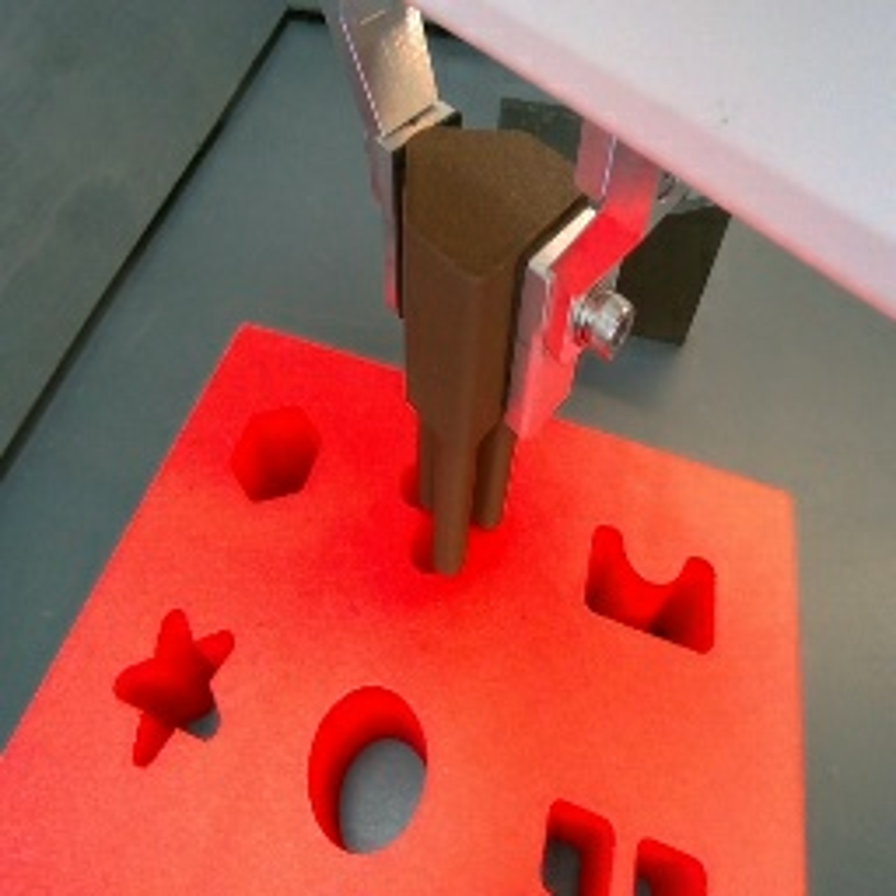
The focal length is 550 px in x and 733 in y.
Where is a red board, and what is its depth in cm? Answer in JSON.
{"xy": [246, 561], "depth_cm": 19.3}
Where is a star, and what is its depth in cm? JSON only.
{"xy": [169, 677], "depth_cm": 19.1}
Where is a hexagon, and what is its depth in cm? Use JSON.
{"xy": [278, 446], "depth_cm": 23.4}
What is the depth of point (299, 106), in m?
0.41
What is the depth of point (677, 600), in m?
0.21
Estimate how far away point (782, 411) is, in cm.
27.7
